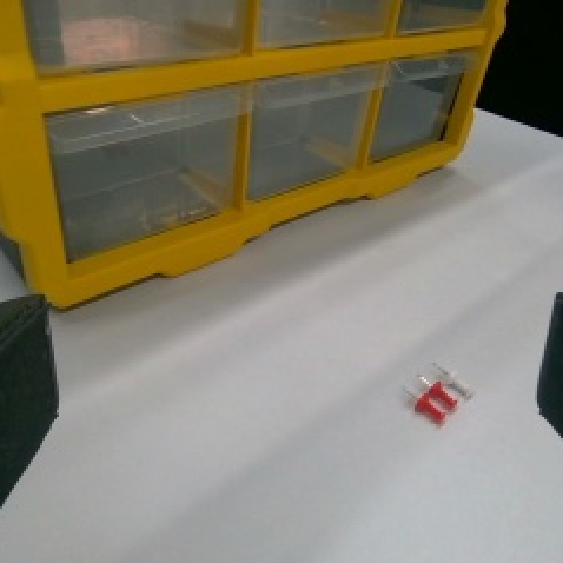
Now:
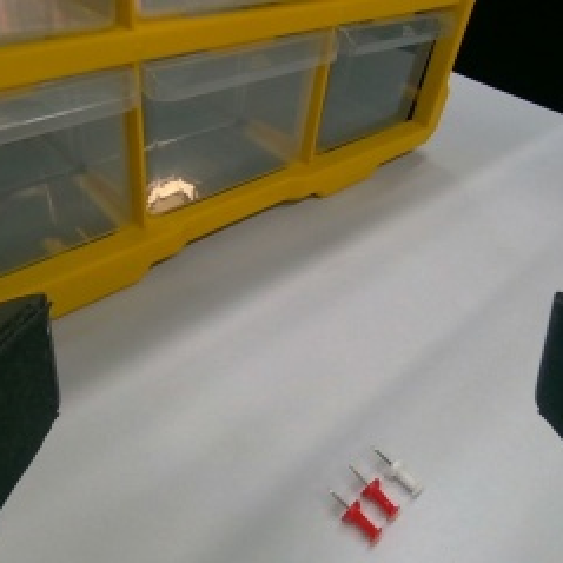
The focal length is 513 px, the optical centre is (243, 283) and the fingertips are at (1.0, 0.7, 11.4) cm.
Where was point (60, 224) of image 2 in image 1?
[172, 208]
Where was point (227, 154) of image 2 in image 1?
[292, 163]
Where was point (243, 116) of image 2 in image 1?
[305, 134]
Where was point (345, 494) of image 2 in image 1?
[416, 393]
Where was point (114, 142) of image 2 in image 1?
[224, 142]
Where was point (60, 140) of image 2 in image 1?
[170, 147]
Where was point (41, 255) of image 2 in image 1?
[161, 228]
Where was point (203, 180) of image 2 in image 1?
[283, 177]
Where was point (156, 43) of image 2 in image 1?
[267, 66]
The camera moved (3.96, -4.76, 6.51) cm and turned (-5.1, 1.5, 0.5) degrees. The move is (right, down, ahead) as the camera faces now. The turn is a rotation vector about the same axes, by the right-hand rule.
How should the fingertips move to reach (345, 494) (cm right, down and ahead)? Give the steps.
In image 1: (416, 393)
Lens distortion: small
Without the rotation = (416, 393) rotated by (5.1, -1.5, -0.5) degrees = (399, 344)
Parallax in y = 344 - 494 = -150 px
Pixels from centre = 344 - 283 = 61 px
Depth = (focal length * move down - pixels from centre * move ahead) / parallax = (513 * (-4.76) - 61 * 6.51) / (-150) = (-2441.88 - 397.11) / (-150) = -2838.99 / (-150) = 18.9 cm
Right of the camera = (x - centre x) * depth / focal length = (345 - 243) * 18.9 / 513 = 3.8 cm
Down from the camera = (y - centre y) * depth / focal length = (494 - 283) * 18.9 / 513 = 7.8 cm
From the fingertips = (right, down, depth) - fingertips = (3.8, 7.8, 18.9) - (1.0, 0.7, 11.4) = (2.8, 7.1, 7.5) cm
Between the fingers? no
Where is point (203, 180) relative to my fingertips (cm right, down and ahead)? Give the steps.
In image 1: (283, 177)
Lens distortion: small
Without the rotation = (283, 177) rotated by (5.1, -1.5, -0.5) degrees = (269, 128)
Parallax in x = 269 - 203 = 66 px
Pixels from centre = 269 - 243 = 26 px
Depth = (focal length * move right - pixels from centre * move ahead) / parallax = (513 * 3.96 - 26 * 6.51) / 66 = (2031.48 - 169.26) / 66 = 1862.22 / 66 = 28.2 cm
Right of the camera = (x - centre x) * depth / focal length = (203 - 243) * 28.2 / 513 = -2.2 cm
Down from the camera = (y - centre y) * depth / focal length = (180 - 283) * 28.2 / 513 = -5.7 cm
From the fingertips = (right, down, depth) - fingertips = (-2.2, -5.7, 28.2) - (1.0, 0.7, 11.4) = (-3.2, -6.4, 16.8) cm
Between the fingers? no
